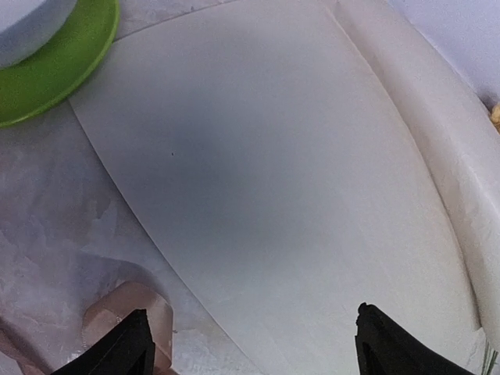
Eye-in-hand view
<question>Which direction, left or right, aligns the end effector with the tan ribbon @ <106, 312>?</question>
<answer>Left.</answer>
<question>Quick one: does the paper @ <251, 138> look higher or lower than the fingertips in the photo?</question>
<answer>Higher.</answer>
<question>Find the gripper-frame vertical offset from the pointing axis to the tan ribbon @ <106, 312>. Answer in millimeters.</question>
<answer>33 millimeters down.</answer>
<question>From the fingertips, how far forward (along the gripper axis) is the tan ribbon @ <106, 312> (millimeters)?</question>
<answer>24 millimeters.</answer>
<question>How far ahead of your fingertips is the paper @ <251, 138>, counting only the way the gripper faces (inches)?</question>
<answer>5.0 inches.</answer>
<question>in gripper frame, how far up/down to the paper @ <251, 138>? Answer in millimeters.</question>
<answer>34 millimeters up.</answer>
